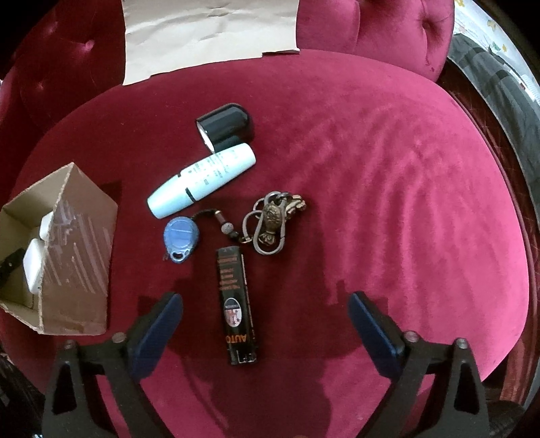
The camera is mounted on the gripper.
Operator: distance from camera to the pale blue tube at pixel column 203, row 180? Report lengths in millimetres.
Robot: approximately 140 mm
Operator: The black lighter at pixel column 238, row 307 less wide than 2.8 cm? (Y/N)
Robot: Y
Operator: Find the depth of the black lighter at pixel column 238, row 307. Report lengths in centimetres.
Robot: approximately 12.4 cm
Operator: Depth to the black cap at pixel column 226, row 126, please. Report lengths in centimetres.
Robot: approximately 14.1 cm
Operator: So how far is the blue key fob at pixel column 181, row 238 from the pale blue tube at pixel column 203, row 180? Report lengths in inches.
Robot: approximately 1.7 in
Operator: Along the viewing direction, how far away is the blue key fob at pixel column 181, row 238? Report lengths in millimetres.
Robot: approximately 142 mm
